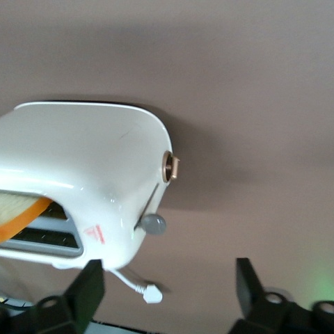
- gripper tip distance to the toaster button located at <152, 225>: 10 centimeters
